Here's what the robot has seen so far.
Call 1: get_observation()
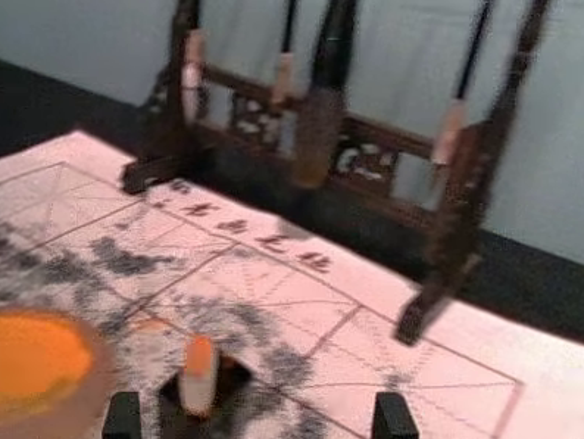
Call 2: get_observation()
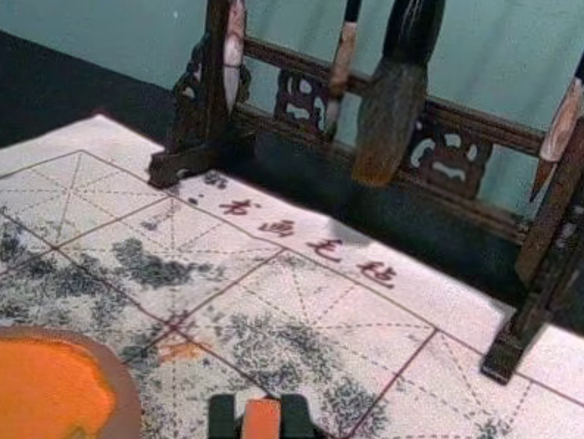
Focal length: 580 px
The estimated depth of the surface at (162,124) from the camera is 51cm.
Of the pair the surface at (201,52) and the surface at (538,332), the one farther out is the surface at (201,52).
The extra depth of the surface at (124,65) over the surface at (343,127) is 14cm.
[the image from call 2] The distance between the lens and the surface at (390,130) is 31cm.
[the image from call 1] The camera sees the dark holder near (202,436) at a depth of 23cm.
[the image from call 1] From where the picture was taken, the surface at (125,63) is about 64cm away.
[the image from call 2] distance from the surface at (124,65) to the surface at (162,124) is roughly 15cm
